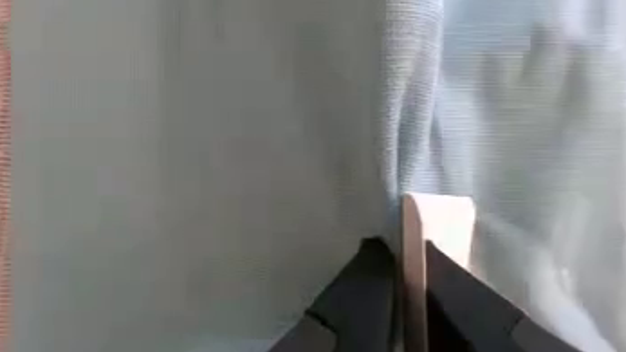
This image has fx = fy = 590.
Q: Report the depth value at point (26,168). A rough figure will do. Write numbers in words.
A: Fourteen centimetres
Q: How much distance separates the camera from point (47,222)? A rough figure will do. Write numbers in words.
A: Fourteen centimetres
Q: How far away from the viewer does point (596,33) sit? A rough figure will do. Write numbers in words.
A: Thirteen centimetres
